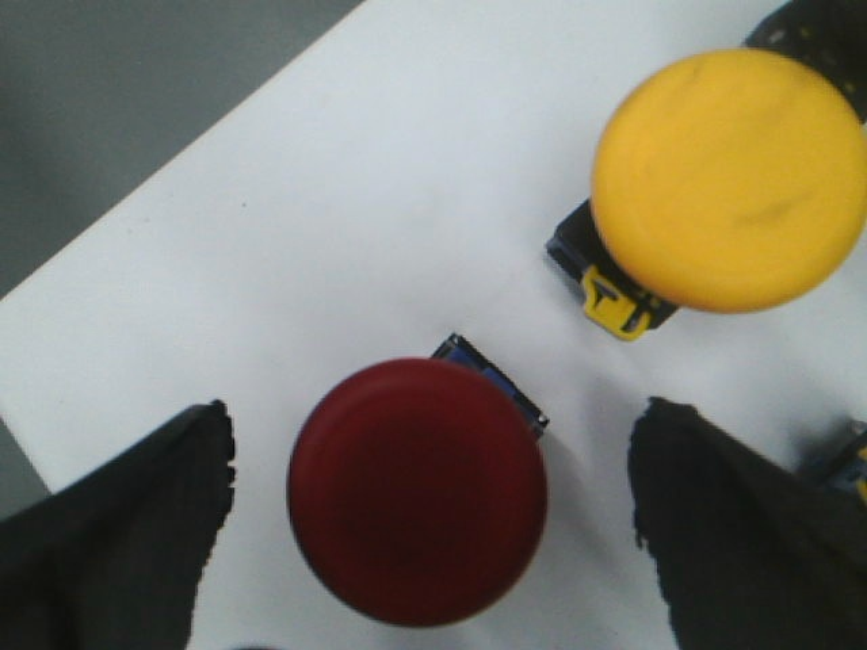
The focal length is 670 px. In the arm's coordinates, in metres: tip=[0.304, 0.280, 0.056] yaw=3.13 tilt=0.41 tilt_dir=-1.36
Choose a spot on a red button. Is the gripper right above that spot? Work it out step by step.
Red button: pixel (420, 490)
Spot straight below the gripper: (432, 487)
Error right in the picture: about 0.000 m
Error up in the picture: about 0.004 m
Picture right, in the arm's axes = (cos(yaw), sin(yaw)) = (cos(3.13), sin(3.13)) = (-1.000, 0.012)
Picture up, in the arm's axes = (-sin(yaw), cos(yaw)) = (-0.012, -1.000)
Move = error right * picture right + error up * picture up = 0.000 * (-1.000, 0.012) + 0.004 * (-0.012, -1.000) = (0.000, -0.004) m
New position = tip + move = (0.304, 0.280) + (0.000, -0.004) = (0.304, 0.276) m
Distance to move = sqrt(0.000^2 + (-0.004)^2) = 0.004 m
Lined up (within 0.02 m)? 0.004 < 0.02, so yes
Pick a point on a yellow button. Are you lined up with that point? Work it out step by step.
Yellow button: pixel (729, 168)
Spot straight below the gripper: (432, 487)
Error right in the picture: about 0.041 m
Error up in the picture: about 0.051 m
Picture right, in the arm's axes = (cos(yaw), sin(yaw)) = (cos(3.13), sin(3.13)) = (-1.000, 0.012)
Picture up, in the arm's axes = (-sin(yaw), cos(yaw)) = (-0.012, -1.000)
Move = error right * picture right + error up * picture up = 0.041 * (-1.000, 0.012) + 0.051 * (-0.012, -1.000) = (-0.042, -0.051) m
New position = tip + move = (0.304, 0.280) + (-0.042, -0.051) = (0.262, 0.229) m
Distance to move = sqrt((-0.042)^2 + (-0.051)^2) = 0.066 m
Lined up (within 0.02 m)? 0.066 >= 0.02, so no
